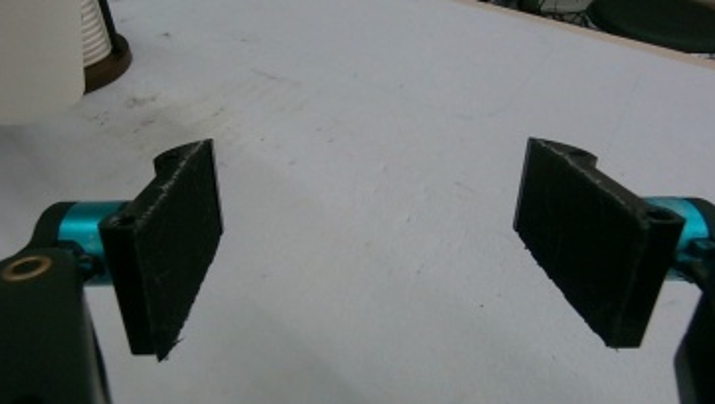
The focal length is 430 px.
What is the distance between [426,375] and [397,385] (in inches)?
0.51

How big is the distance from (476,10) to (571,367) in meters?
0.381

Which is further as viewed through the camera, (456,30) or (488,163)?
(456,30)

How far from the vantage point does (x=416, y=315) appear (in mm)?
193

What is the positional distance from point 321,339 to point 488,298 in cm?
7.8

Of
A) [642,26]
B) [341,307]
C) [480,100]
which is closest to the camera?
[341,307]

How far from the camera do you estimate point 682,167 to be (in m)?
0.276

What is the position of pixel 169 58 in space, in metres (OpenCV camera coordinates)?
(-0.160, -0.122, 0.354)

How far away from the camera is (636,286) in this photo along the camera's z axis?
79 mm

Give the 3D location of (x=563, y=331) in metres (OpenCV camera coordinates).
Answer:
(0.088, 0.056, 0.191)

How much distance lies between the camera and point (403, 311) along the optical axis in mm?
194

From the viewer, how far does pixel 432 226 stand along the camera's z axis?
231mm

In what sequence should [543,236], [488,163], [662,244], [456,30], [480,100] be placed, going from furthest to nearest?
[456,30] → [480,100] → [488,163] → [543,236] → [662,244]

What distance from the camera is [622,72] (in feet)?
1.189

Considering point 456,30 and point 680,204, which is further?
point 456,30

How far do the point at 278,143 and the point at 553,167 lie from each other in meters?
0.203

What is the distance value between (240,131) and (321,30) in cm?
17.1

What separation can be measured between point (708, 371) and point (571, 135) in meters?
0.253

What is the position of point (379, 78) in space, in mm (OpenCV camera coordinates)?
(17, -98, 340)

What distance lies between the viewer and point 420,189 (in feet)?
0.824

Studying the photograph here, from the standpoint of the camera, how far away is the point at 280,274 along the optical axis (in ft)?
0.670

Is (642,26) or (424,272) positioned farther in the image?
(642,26)

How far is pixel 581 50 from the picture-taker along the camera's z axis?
388 mm
